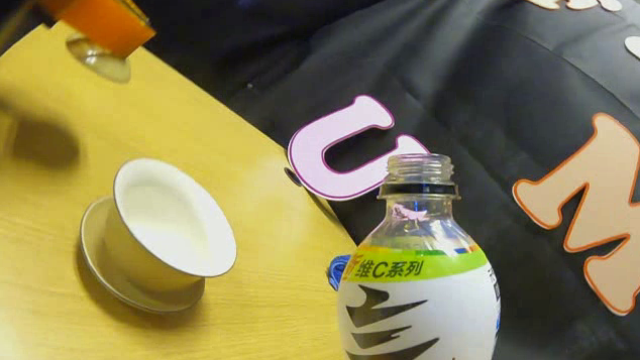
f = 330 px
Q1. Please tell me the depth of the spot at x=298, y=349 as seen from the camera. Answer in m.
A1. 0.248 m, roughly.

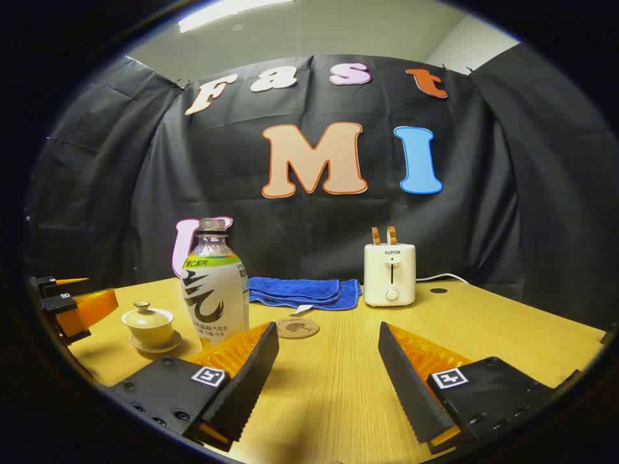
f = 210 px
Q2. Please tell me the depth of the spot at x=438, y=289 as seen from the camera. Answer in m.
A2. 0.495 m, roughly.

